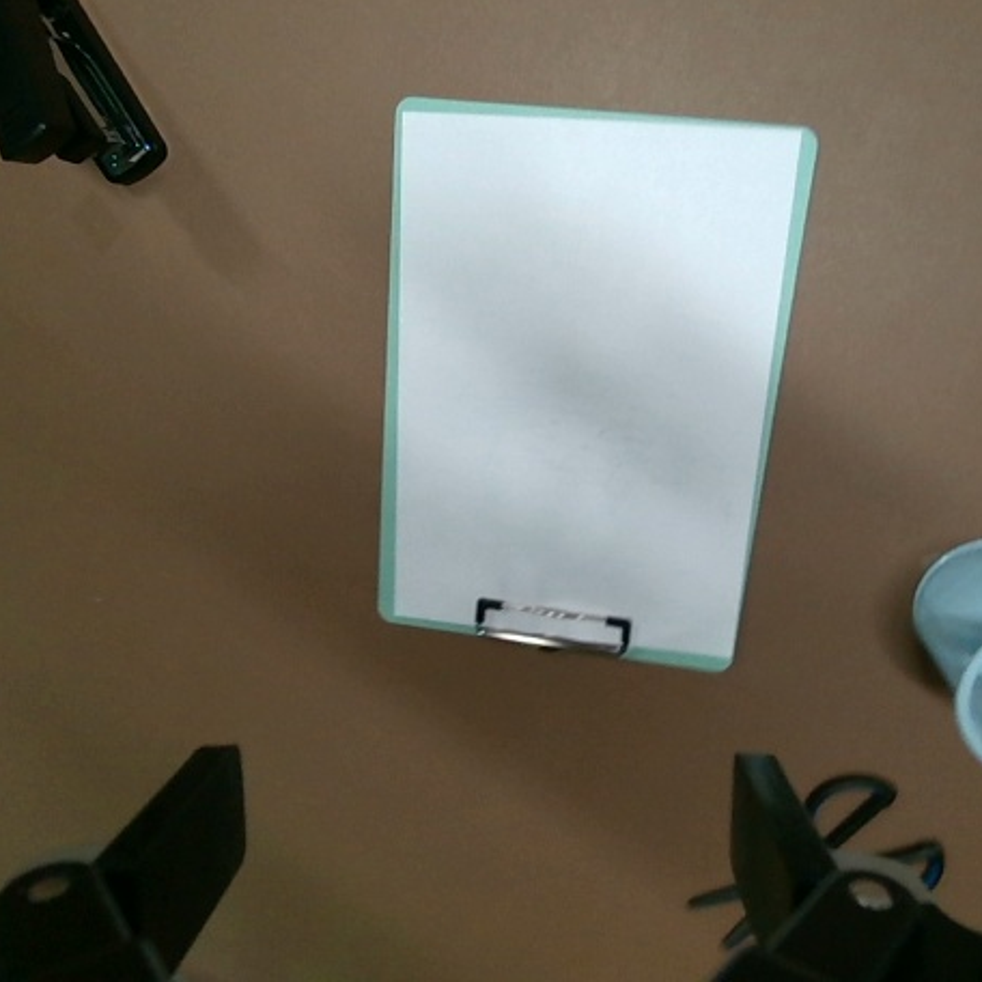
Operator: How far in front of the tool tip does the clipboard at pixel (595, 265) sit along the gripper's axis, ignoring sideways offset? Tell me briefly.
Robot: About 30.8 cm, forward only.
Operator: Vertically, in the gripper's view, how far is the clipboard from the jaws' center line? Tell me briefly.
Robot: Shift 13.6 cm up to line up.
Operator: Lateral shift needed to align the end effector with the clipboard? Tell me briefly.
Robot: 3.8 cm right to line up with the clipboard.
